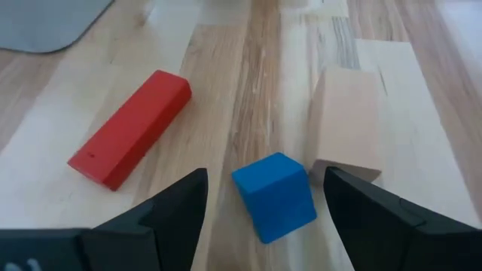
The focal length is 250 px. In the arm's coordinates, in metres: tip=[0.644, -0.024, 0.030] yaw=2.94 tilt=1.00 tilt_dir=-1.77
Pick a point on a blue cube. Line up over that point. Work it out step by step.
Blue cube: pixel (269, 181)
Going straight down, the gripper lands at: (270, 179)
Gap right in the picture ≈ -0.001 m
Gap up in the picture ≈ -0.004 m
Picture right, in the arm's axes = (cos(yaw), sin(yaw)) = (cos(2.94), sin(2.94)) = (-0.980, 0.200)
Picture up, in the arm's axes = (-sin(yaw), cos(yaw)) = (-0.200, -0.980)
Move = gap right · picture right + gap up · picture up = -0.001 · (-0.980, 0.200) + (-0.004) · (-0.200, -0.980) = (0.002, 0.004) m
Target = tip + move = (0.644, -0.024) + (0.002, 0.004) = (0.646, -0.020) m
Distance to move = √(0.002² + 0.004²) = 0.004 m
Already lined up (within 0.02 m)? 0.004 < 0.02, so yes
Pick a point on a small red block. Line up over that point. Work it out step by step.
Small red block: pixel (106, 159)
Going straight down, the gripper lands at: (270, 179)
Gap right in the picture ≈ -0.078 m
Gap up in the picture ≈ 0.011 m
Picture right, in the arm's axes = (cos(yaw), sin(yaw)) = (cos(2.94), sin(2.94)) = (-0.980, 0.200)
Picture up, in the arm's axes = (-sin(yaw), cos(yaw)) = (-0.200, -0.980)
Move = gap right · picture right + gap up · picture up = -0.078 · (-0.980, 0.200) + 0.011 · (-0.200, -0.980) = (0.074, -0.026) m
Target = tip + move = (0.644, -0.024) + (0.074, -0.026) = (0.718, -0.050) m
Distance to move = √(0.074² + (-0.026)²) = 0.078 m
Already lined up (within 0.02 m)? 0.078 ≥ 0.02, so no
